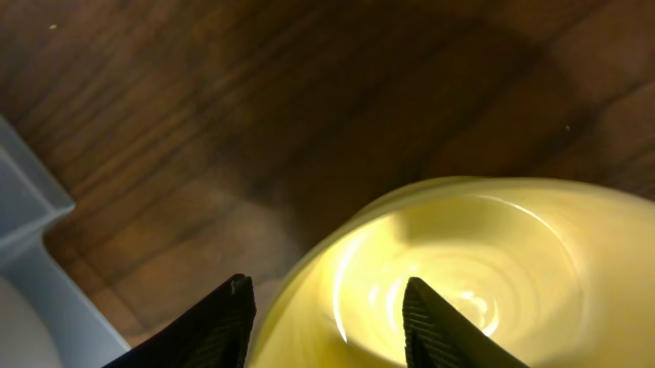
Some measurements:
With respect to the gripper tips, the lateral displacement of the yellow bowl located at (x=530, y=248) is 6.7 centimeters right.
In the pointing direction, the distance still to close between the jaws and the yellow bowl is 1.7 centimeters.
